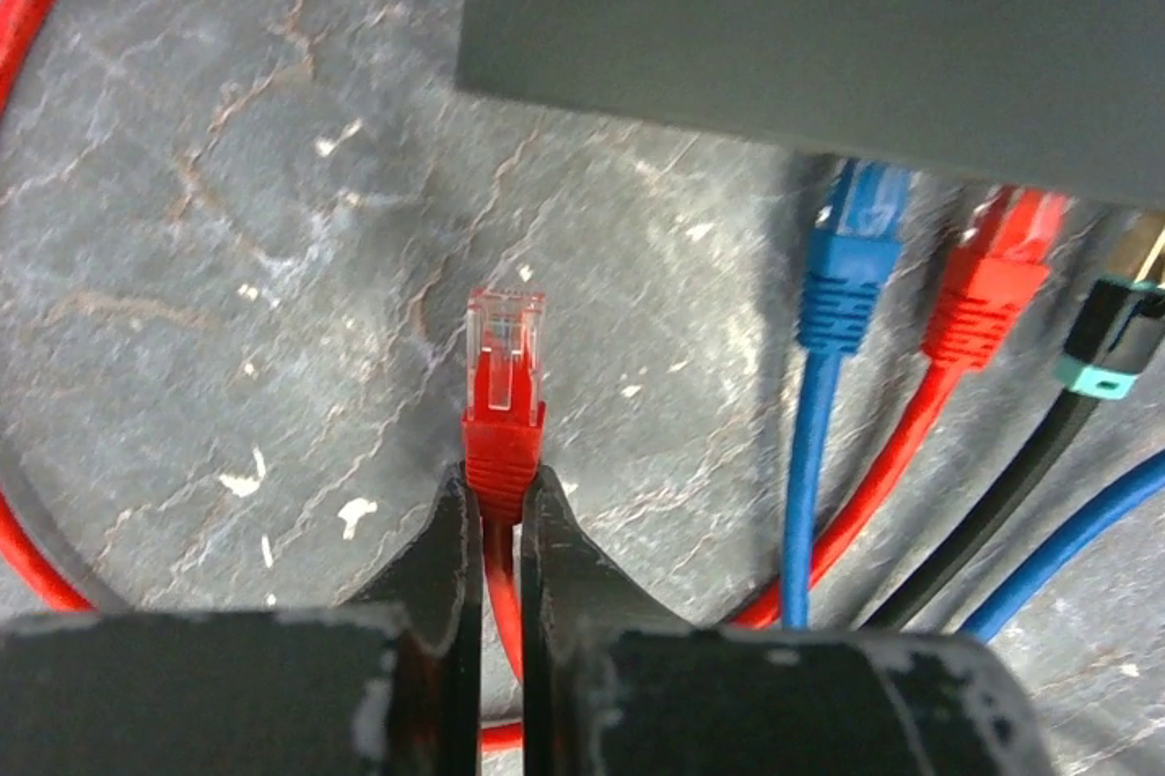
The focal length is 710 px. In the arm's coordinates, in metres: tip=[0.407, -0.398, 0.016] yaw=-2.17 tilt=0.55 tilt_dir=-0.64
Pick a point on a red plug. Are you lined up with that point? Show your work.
Red plug: pixel (994, 269)
Spot straight below the gripper: (506, 474)
Error right in the picture ≈ 0.086 m
Error up in the picture ≈ 0.046 m
Picture right, in the arm's axes = (cos(yaw), sin(yaw)) = (cos(-2.17), sin(-2.17)) = (-0.564, -0.826)
Picture up, in the arm's axes = (-sin(yaw), cos(yaw)) = (0.826, -0.564)
Move = error right × picture right + error up × picture up = 0.086 × (-0.564, -0.826) + 0.046 × (0.826, -0.564) = (-0.011, -0.097) m
New position = tip + move = (0.407, -0.398) + (-0.011, -0.097) = (0.396, -0.495) m
Length of the move = √((-0.011)² + (-0.097)²) = 0.098 m
Lined up (within 0.02 m)? 0.098 ≥ 0.02, so no
